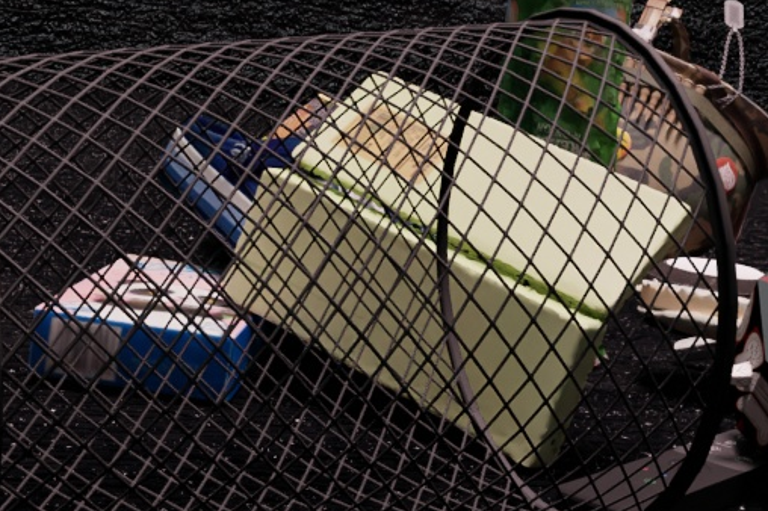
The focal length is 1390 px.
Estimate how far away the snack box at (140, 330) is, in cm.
66.4
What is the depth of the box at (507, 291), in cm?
61.2
